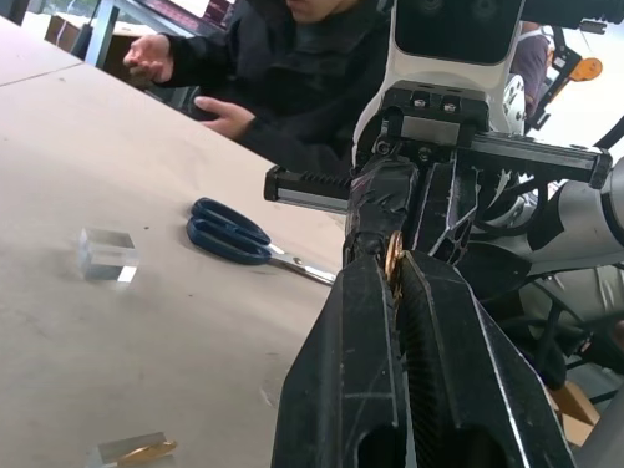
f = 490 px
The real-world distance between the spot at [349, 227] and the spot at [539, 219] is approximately 10 inches.
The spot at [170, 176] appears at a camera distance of 19 inches.
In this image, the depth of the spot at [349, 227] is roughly 5 inches.
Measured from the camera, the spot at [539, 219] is 13 inches away.
